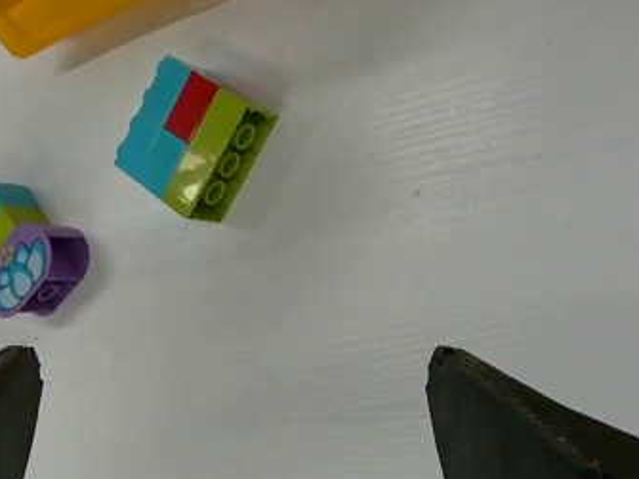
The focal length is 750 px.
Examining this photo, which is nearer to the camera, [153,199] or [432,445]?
[432,445]

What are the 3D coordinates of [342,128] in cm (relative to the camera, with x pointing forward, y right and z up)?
(36.4, 1.0, 5.3)

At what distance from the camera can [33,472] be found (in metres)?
0.44

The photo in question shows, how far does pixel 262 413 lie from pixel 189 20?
0.21 meters

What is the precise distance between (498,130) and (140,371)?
0.23m

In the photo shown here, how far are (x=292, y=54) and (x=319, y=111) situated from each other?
3.4 centimetres

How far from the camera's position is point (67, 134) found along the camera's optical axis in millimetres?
442

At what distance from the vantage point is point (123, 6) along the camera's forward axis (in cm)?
39.5

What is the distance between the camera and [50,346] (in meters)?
0.44

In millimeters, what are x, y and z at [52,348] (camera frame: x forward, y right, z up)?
(439, -162, -66)

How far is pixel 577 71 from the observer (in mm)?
320

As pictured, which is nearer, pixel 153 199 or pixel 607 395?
pixel 607 395

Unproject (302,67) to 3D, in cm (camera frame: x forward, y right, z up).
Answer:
(37.5, -0.9, 8.5)

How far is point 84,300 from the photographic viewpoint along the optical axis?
42.9 cm

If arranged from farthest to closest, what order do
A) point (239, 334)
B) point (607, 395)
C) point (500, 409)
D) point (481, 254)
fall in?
point (239, 334) > point (481, 254) > point (607, 395) > point (500, 409)

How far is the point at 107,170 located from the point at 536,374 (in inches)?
10.05

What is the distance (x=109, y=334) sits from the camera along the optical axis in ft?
1.38

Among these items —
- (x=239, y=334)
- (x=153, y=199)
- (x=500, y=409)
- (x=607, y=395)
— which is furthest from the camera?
(x=153, y=199)

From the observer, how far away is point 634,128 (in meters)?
0.31

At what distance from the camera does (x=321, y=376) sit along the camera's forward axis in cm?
36.2

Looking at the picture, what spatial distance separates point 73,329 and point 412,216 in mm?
216

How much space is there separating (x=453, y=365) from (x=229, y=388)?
265 mm

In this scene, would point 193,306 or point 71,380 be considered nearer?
point 193,306
